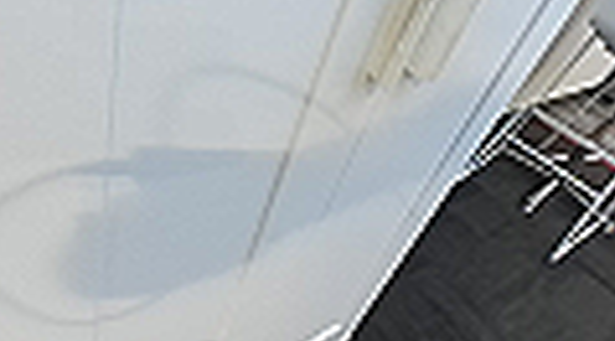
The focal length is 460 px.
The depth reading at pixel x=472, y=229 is one hundred eighty-three centimetres.
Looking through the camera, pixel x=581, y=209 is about two hundred fifteen centimetres away.
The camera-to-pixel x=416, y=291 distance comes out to one hundred forty-nine centimetres.
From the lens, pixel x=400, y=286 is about one hundred forty-nine centimetres away.
